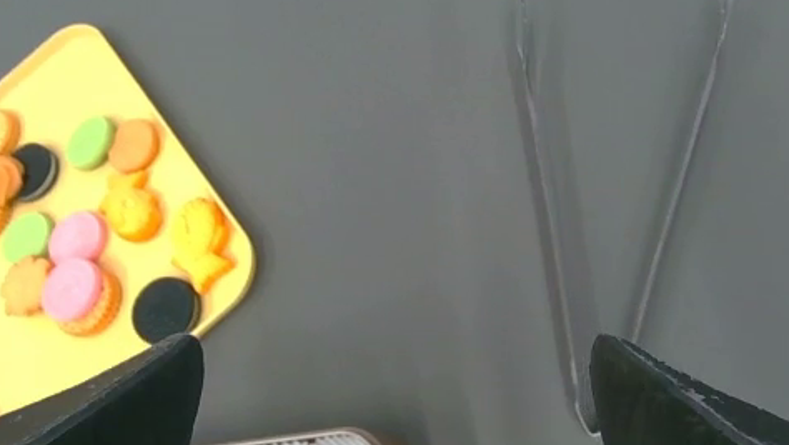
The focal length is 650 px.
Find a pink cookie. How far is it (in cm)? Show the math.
Location: (75, 280)
Opposite edges: (61, 320), (82, 258)
Apparent size = √((82 - 61)² + (320 - 258)²) = 65 px
Real size ≈ 4.3 cm
Depth = focal length · real size / apparent size = 650 · 4.3 / 65 = 43.0 cm
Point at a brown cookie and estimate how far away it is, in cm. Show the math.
Location: (24, 280)
Opposite edges: (17, 314), (31, 257)
Apparent size = √((31 - 17)² + (314 - 257)²) = 59 px
Real size ≈ 4.1 cm
Depth = focal length · real size / apparent size = 650 · 4.1 / 59 = 45.2 cm
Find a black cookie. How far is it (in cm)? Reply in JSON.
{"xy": [168, 304], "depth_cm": 41.7}
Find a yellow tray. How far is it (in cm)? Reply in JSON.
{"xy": [14, 362], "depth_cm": 45.1}
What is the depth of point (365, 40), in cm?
46.0
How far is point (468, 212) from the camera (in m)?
0.40
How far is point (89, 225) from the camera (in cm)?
46.4
